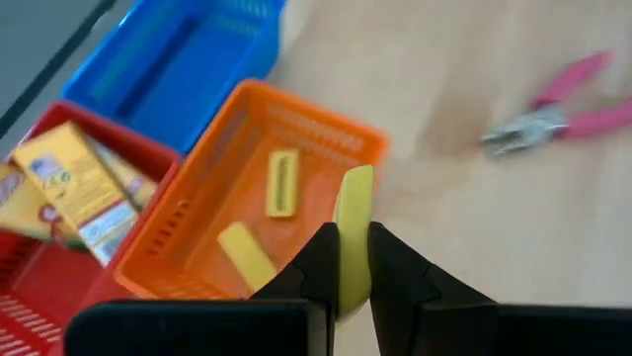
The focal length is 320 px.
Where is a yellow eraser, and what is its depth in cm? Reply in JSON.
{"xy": [281, 197], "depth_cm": 24.4}
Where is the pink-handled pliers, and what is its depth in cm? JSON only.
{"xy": [545, 125], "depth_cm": 25.3}
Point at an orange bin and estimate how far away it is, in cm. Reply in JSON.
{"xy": [176, 266], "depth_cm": 22.8}
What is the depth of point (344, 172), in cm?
25.5
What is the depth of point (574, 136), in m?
0.258
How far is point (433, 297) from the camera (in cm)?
6.0
